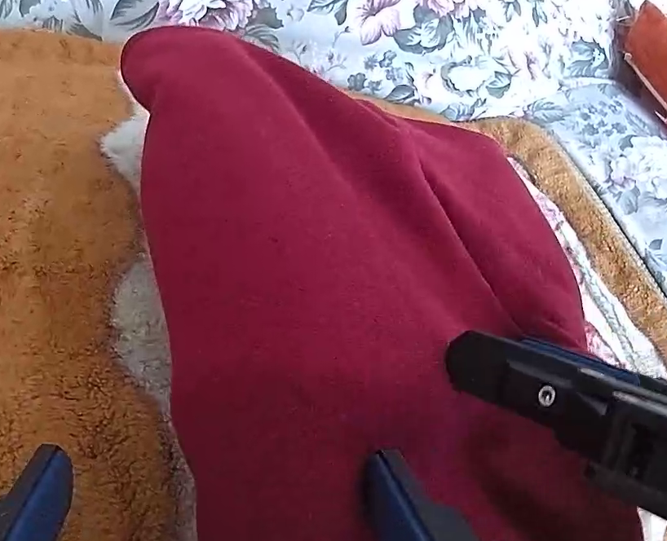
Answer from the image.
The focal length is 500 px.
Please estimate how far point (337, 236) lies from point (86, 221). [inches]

4.6 in.

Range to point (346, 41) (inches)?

17.3 in.

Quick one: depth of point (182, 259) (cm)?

12.9 cm.

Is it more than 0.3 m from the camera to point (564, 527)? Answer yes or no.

No.

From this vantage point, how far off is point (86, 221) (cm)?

19.5 cm.

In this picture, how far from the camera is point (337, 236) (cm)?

14.4 cm.

